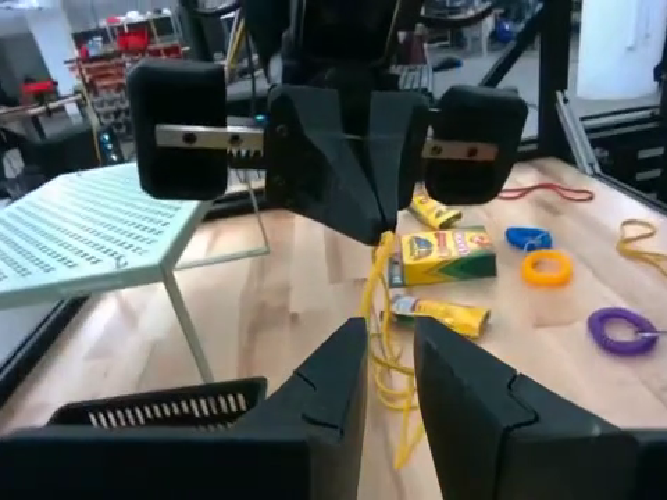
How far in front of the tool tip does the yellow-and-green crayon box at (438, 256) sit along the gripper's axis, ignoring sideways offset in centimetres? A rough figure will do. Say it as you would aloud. Thirty-five centimetres.
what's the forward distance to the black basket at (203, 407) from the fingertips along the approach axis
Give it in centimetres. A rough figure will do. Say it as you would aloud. Sixteen centimetres.
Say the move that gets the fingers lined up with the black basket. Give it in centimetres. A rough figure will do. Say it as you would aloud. Left by twelve centimetres / down by fifteen centimetres.
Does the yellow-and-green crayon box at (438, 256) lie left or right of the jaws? Right.
